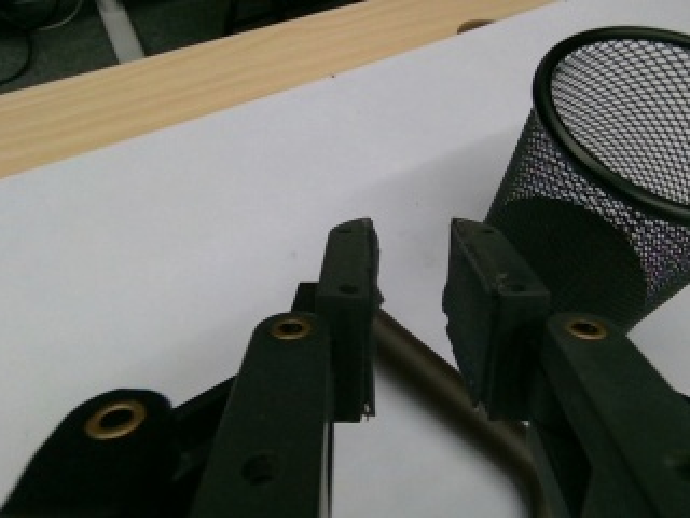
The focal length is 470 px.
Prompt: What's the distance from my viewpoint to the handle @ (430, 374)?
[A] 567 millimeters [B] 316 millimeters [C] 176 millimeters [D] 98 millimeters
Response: C

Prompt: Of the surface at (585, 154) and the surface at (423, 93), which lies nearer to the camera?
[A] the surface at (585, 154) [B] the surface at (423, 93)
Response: A

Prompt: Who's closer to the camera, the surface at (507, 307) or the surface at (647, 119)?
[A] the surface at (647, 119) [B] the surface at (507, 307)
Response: B

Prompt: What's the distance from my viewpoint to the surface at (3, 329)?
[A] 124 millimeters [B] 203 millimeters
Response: B

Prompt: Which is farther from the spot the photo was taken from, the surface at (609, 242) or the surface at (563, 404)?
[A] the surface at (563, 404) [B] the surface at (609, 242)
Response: B

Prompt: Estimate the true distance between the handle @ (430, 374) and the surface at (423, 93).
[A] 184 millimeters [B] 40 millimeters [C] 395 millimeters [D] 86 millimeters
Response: A

